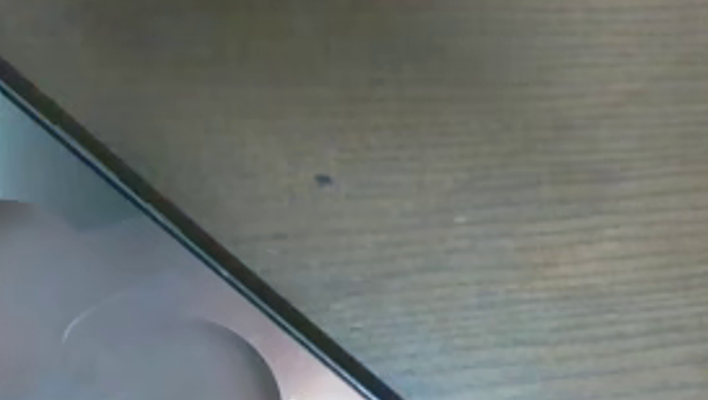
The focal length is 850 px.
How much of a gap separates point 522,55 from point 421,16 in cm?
3.5

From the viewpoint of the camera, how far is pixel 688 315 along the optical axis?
267 mm

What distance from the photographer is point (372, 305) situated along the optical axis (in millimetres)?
255

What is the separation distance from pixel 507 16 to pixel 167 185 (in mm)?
115

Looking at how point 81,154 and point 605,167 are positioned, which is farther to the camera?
point 605,167

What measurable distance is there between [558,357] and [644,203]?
0.06 m

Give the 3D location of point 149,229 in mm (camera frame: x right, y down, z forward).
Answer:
(-52, 8, 240)

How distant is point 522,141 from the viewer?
10.46 inches

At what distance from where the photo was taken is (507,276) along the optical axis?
261 mm

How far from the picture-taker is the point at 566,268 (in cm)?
26.4

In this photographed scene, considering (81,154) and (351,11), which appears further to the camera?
(351,11)

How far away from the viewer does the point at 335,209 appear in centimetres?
25.7

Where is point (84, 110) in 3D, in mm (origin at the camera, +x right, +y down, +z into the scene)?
(-72, -25, 252)

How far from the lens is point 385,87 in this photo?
0.26 m

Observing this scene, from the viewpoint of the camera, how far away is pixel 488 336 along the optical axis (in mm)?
259

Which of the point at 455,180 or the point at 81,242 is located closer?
the point at 81,242

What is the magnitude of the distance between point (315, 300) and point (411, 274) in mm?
29

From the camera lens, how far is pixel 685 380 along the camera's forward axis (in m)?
0.27

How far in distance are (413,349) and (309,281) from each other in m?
0.04

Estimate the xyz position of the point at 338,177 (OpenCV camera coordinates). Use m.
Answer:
(-0.003, -0.007, 0.258)
